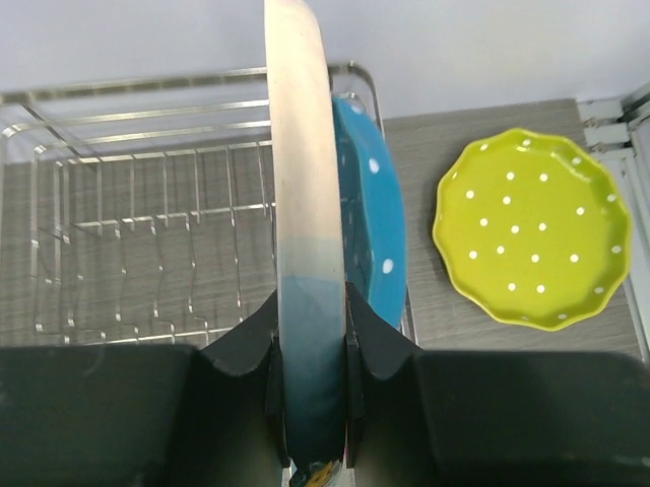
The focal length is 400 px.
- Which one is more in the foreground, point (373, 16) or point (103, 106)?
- Point (373, 16)
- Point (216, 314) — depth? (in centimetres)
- 37.3 centimeters
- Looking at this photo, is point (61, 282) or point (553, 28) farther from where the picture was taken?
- Point (61, 282)
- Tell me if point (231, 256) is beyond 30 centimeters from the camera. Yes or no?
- Yes
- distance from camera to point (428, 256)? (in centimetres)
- 39.0 centimeters
